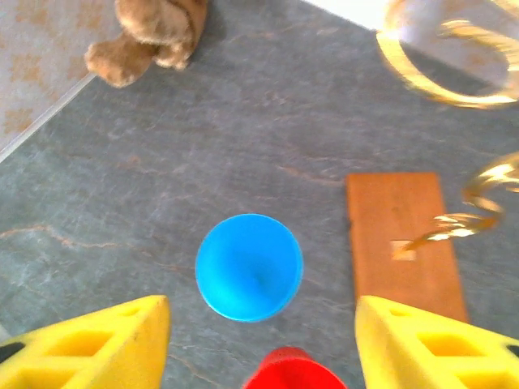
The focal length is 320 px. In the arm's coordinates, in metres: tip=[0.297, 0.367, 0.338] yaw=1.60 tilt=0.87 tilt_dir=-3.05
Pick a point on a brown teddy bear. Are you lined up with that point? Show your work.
Brown teddy bear: pixel (163, 30)
Where the gripper would land if it went straight down: (281, 325)
Error right in the image ≈ -0.145 m
Error up in the image ≈ 0.354 m
Image right, in the arm's axes = (cos(yaw), sin(yaw)) = (cos(1.60), sin(1.60)) = (-0.029, 1.000)
Image up, in the arm's axes = (-sin(yaw), cos(yaw)) = (-1.000, -0.029)
Move = error right * image right + error up * image up = -0.145 * (-0.029, 1.000) + 0.354 * (-1.000, -0.029) = (-0.350, -0.155) m
Target = tip + move = (0.297, 0.367) + (-0.350, -0.155) = (-0.053, 0.212) m
Distance to move = sqrt((-0.350)^2 + (-0.155)^2) = 0.383 m
Lined up (within 0.02 m)? 0.383 >= 0.02, so no
